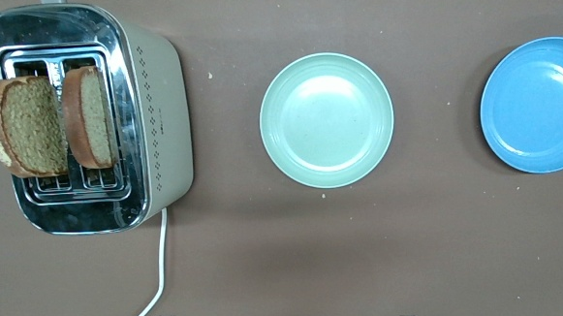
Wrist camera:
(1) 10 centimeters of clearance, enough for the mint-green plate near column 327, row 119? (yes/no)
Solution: No
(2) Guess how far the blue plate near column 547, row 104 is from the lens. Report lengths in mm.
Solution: 564
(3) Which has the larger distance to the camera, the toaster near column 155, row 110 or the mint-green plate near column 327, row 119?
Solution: mint-green plate
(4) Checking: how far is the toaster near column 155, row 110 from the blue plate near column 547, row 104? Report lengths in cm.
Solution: 55.8
